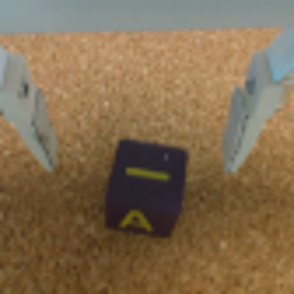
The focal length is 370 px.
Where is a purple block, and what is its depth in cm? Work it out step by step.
Position in the image: (145, 187)
Edges: (109, 182), (185, 194)
Span in the image = √((185 - 109)² + (194 - 182)²) = 77 px
Real span ≈ 3.5 cm
Distance = focal length · real span / span in the image = 370 · 3.5 / 77 = 16.8 cm
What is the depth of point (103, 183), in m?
0.205
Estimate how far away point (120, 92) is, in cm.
24.3
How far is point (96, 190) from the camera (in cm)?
20.2
